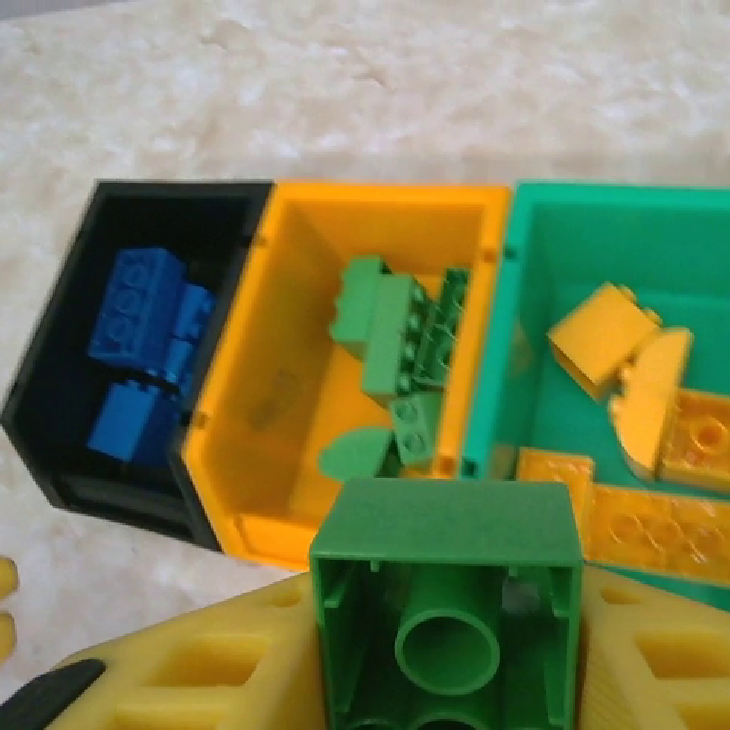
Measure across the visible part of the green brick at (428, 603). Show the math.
Actual size: about 3.2 cm
Endpoints: (315, 603), (580, 603)
Size in the image = 580 - 315 = 265 px
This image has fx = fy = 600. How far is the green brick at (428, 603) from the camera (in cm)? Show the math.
Depth = focal length * actual size / size in the image = 600 * 3.2 / 265 = 7.2 cm
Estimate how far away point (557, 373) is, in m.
0.301
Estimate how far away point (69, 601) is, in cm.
34.6
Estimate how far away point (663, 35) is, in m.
0.351
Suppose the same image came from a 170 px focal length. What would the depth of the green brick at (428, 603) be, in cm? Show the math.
Depth = focal length * actual size / size in the image = 170 * 3.2 / 265 = 2.1 cm
